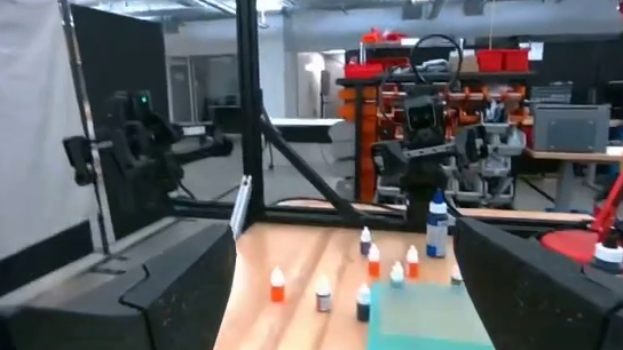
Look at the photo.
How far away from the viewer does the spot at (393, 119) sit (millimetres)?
2224 millimetres or so.
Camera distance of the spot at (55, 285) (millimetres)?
Its depth is about 2247 millimetres.
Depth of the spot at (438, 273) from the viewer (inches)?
Close to 23.0 inches.
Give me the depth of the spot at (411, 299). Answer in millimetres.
I'd estimate 431 millimetres.
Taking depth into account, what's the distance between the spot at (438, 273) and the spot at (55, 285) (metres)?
It comes to 2.478 metres.
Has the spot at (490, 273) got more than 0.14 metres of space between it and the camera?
No.
